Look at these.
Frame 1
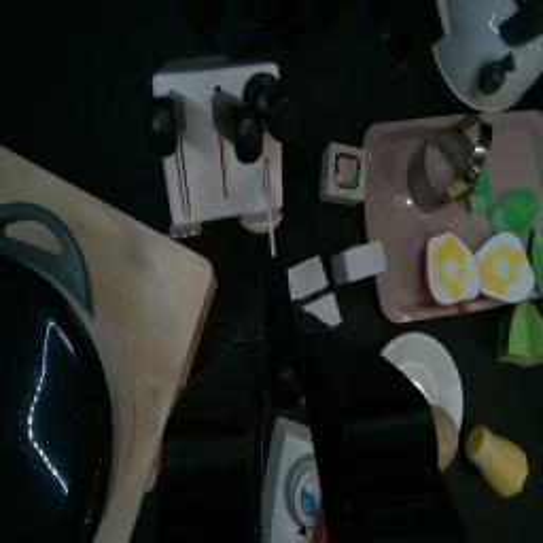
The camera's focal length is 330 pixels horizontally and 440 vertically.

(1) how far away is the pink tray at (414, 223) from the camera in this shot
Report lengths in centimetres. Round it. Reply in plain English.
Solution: I'd estimate 34 cm.
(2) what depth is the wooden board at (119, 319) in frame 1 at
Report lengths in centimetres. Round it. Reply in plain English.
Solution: Its depth is about 18 cm.
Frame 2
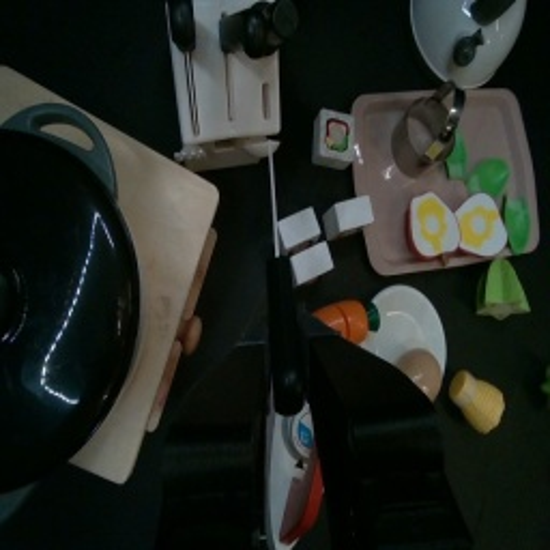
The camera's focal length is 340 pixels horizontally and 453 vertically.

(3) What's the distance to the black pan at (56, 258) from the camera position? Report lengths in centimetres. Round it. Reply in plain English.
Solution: About 14 cm.
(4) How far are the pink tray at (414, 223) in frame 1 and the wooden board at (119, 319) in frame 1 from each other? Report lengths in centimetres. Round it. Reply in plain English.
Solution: That's roughly 29 cm.
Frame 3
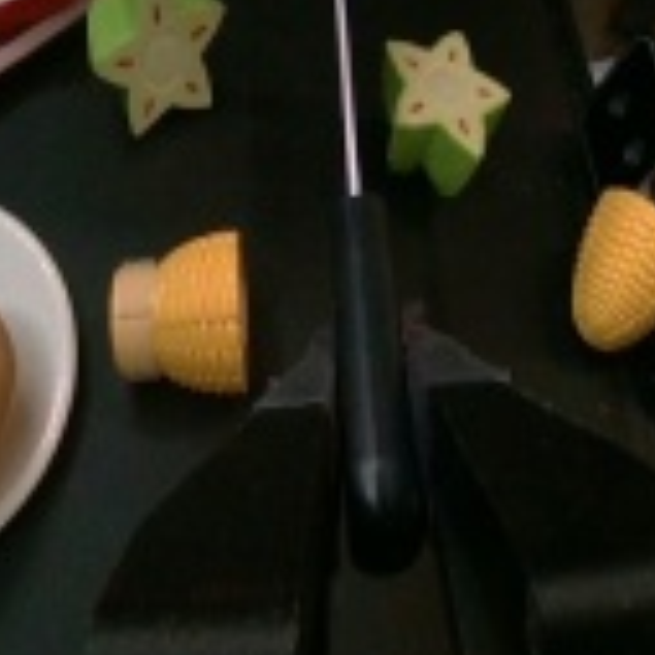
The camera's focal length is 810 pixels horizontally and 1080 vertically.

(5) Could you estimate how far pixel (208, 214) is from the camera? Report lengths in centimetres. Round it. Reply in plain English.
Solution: 30 cm from the camera.
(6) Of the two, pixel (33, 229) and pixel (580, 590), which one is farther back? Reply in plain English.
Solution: I'd go with pixel (33, 229).
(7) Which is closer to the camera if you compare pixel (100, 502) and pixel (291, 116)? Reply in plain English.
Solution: The closer one is pixel (100, 502).
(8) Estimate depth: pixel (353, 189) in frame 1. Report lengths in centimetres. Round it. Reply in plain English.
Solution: Somewhere near 31 cm.
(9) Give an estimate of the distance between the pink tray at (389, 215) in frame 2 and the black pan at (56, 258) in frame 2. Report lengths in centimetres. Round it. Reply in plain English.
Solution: Looks like 32 cm.
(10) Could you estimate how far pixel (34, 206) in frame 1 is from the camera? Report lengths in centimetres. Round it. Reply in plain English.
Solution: The depth is 14 cm.
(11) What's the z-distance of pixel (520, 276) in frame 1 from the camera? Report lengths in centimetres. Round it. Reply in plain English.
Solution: About 32 cm from the camera.
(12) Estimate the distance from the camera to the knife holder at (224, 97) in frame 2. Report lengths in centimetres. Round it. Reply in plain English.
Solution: The depth is 22 cm.
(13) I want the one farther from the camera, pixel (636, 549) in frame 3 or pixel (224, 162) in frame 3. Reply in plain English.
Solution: Pixel (224, 162) in frame 3 lies farther out.
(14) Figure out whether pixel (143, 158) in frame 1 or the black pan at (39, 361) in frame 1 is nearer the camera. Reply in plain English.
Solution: The black pan at (39, 361) in frame 1 is closer to the camera.
